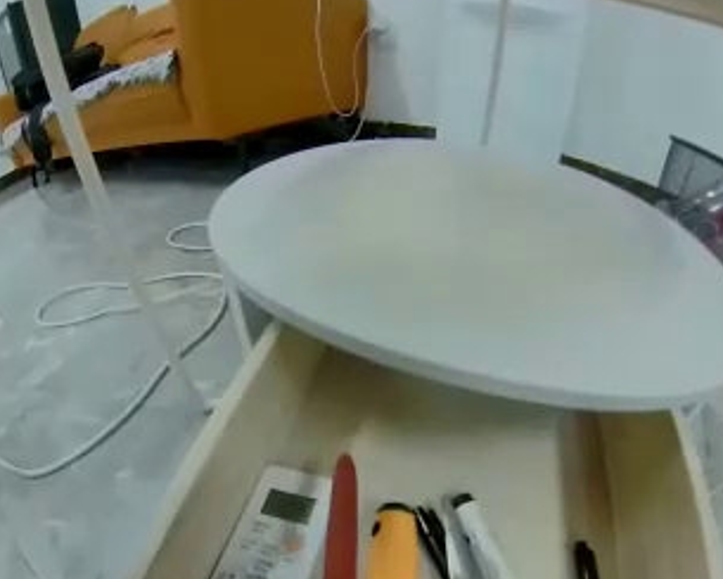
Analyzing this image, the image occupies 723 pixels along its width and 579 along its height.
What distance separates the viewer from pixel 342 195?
11.82 inches

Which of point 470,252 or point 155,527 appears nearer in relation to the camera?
point 155,527

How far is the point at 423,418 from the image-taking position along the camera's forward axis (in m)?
0.23

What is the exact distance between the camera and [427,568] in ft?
0.48

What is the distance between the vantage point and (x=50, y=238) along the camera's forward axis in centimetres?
87.1

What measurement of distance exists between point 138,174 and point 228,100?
691mm

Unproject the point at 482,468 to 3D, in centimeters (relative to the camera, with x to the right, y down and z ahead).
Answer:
(8.0, 10.8, 20.1)

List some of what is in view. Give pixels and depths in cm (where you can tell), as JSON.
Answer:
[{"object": "white remote", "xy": [266, 535], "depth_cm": 14.7}, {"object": "orange marker", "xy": [392, 556], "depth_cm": 13.2}, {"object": "red pen", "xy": [337, 570]}, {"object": "white marker", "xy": [487, 556], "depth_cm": 13.9}, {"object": "open wooden drawer", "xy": [641, 525], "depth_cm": 13.9}]

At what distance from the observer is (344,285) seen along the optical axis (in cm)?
18.0

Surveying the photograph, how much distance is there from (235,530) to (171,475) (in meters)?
0.18

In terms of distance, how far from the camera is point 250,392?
169 mm

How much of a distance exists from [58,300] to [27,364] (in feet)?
0.61

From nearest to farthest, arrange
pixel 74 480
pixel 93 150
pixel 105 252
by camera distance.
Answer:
1. pixel 74 480
2. pixel 105 252
3. pixel 93 150

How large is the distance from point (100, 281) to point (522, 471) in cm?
74.6

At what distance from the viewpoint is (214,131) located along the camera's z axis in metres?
0.85

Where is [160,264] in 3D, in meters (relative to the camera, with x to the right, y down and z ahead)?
(-0.374, -0.065, 0.640)

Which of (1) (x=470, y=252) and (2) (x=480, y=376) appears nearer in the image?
(2) (x=480, y=376)

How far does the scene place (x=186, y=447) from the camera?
1.011 ft
